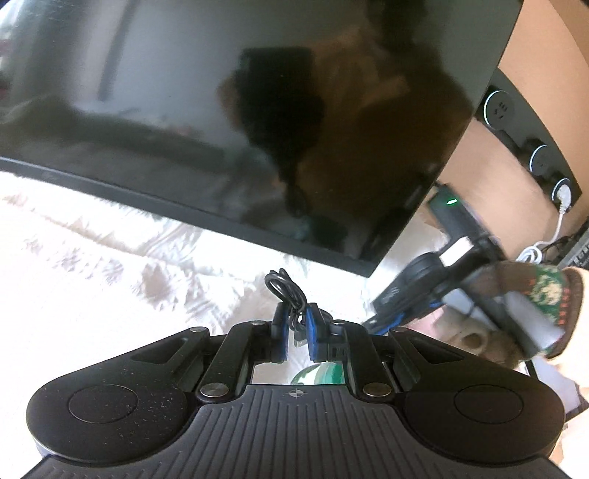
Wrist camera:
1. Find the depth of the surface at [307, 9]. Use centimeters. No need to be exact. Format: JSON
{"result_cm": 14}
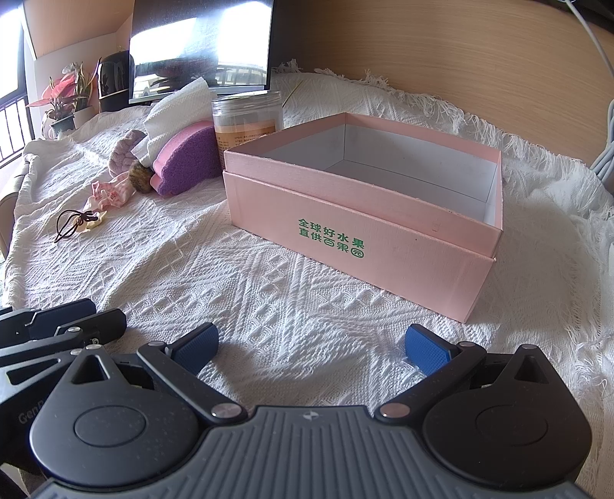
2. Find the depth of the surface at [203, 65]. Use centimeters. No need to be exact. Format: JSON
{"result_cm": 46}
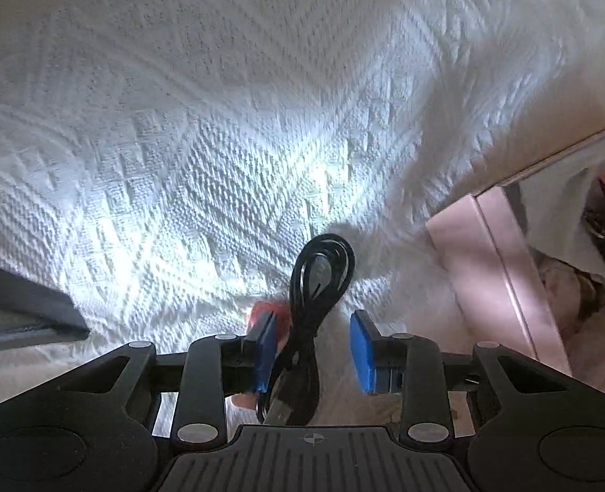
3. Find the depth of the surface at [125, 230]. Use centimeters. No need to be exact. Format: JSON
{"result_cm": 14}
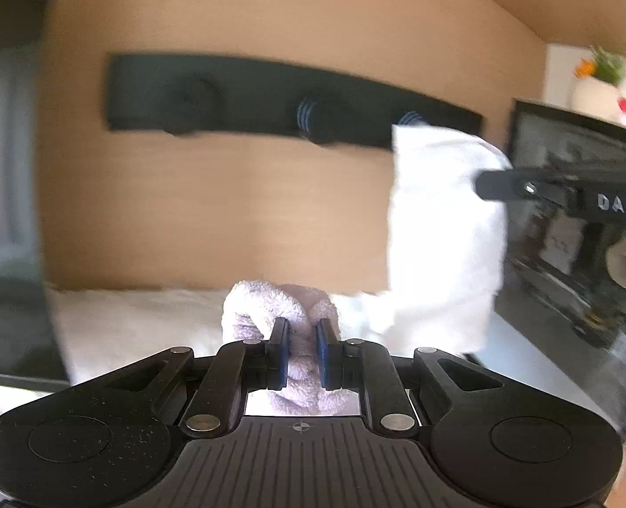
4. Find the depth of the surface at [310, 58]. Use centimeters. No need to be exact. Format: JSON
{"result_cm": 32}
